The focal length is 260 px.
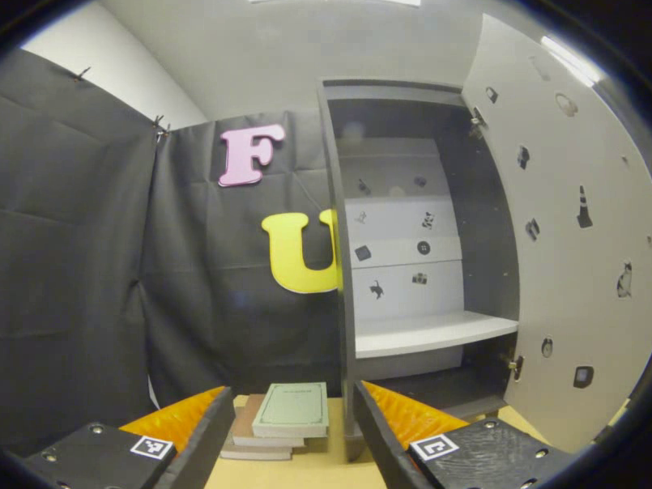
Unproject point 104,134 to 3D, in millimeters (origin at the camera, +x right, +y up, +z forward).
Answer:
(-887, 550, 683)

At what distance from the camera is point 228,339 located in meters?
0.84

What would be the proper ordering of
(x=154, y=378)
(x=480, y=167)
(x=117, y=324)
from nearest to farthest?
(x=480, y=167), (x=117, y=324), (x=154, y=378)

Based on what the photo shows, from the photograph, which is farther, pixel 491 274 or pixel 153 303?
pixel 153 303

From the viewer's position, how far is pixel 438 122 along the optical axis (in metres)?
0.67

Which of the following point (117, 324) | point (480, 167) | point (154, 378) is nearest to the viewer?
point (480, 167)

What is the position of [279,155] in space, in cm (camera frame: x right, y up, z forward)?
(-19.2, 44.2, 104.6)

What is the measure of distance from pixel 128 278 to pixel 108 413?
0.60 m

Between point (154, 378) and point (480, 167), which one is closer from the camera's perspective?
point (480, 167)

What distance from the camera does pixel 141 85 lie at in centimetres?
120.1

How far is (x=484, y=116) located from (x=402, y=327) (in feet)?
2.03

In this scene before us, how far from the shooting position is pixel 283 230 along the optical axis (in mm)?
936

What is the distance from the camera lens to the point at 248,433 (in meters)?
0.45

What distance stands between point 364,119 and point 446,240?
477 millimetres

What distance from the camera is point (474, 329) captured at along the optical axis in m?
0.46

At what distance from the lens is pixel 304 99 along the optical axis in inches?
92.12

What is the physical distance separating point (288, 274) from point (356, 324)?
0.33 metres

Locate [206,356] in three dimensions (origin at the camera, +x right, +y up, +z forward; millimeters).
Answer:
(-454, -492, 836)

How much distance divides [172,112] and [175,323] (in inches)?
79.42

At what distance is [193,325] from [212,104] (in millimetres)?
2639

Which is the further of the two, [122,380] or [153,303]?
[153,303]

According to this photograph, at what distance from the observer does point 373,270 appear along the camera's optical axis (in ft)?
2.44

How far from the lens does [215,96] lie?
2.13m
